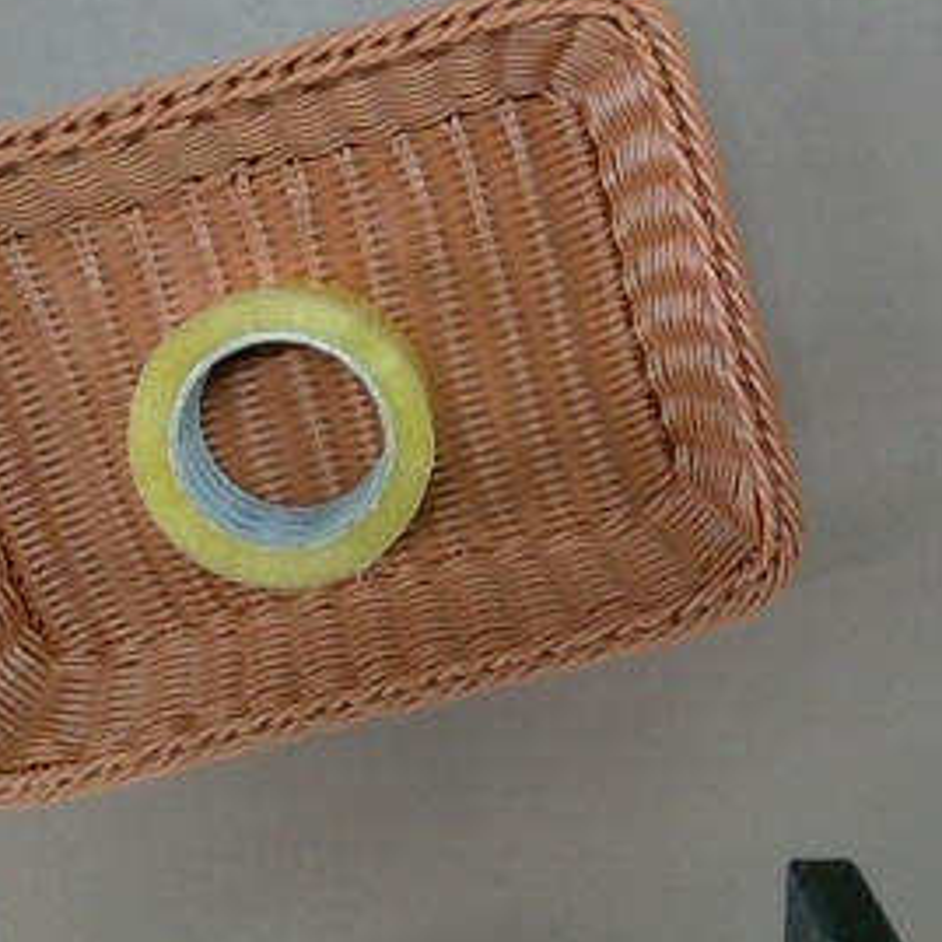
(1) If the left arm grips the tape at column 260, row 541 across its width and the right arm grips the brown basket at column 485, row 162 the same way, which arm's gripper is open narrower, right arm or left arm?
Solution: left arm
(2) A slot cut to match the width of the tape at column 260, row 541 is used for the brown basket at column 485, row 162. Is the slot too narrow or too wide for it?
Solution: too narrow
